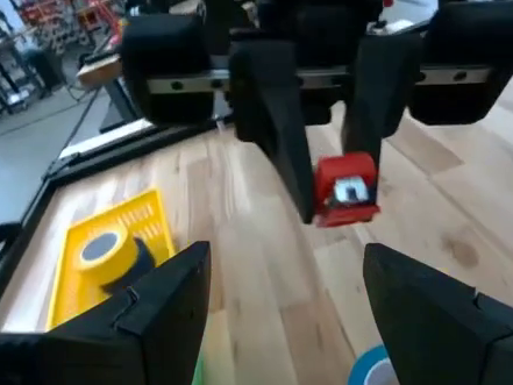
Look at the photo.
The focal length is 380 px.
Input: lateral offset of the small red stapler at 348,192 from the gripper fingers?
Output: Roughly 0.022 m to the right for the small red stapler at 348,192.
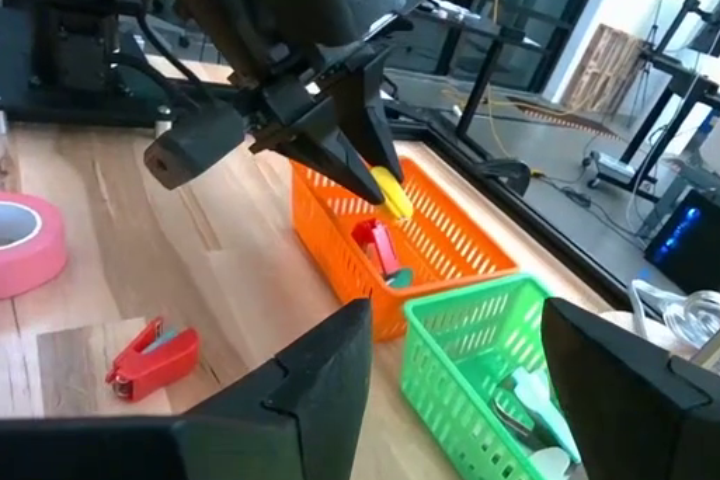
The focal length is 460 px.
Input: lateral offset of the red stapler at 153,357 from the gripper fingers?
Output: Roughly 0.135 m to the left for the red stapler at 153,357.
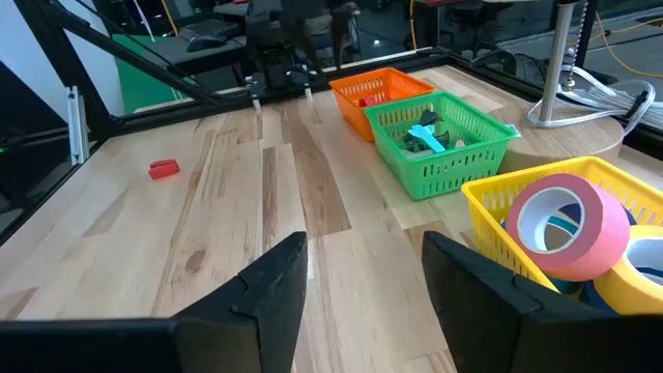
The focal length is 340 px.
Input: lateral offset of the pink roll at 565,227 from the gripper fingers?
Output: Roughly 0.149 m to the right for the pink roll at 565,227.
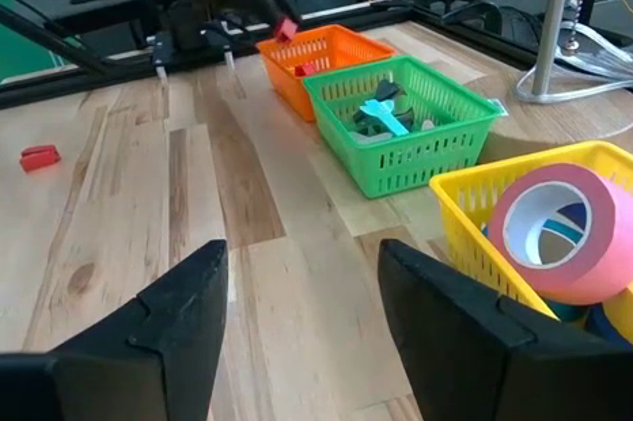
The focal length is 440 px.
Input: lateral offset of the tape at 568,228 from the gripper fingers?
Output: Roughly 0.150 m to the right for the tape at 568,228.
